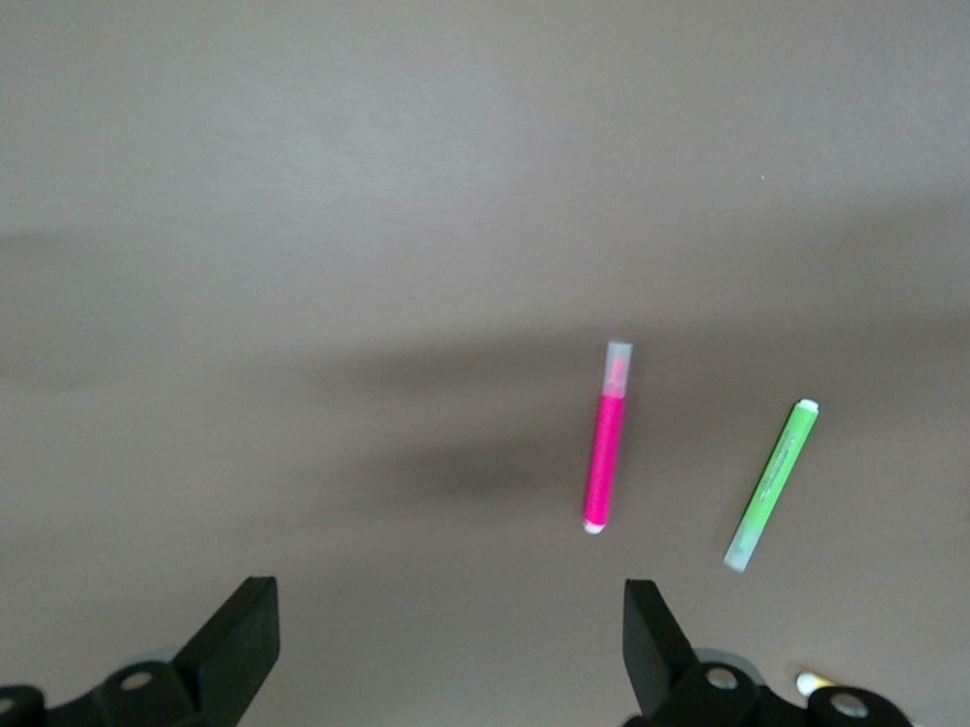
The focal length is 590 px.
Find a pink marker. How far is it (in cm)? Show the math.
Location: (617, 352)
Endpoints: (593, 533), (621, 343)
Size in the image = √((621 − 593)² + (533 − 343)²) = 192 px
Physical size ≈ 13.4 cm
Distance from the camera = focal length × physical size / size in the image = 590 × 13.4 / 192 = 41.2 cm
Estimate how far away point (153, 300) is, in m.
0.35
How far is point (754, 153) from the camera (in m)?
0.37
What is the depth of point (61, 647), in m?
0.39
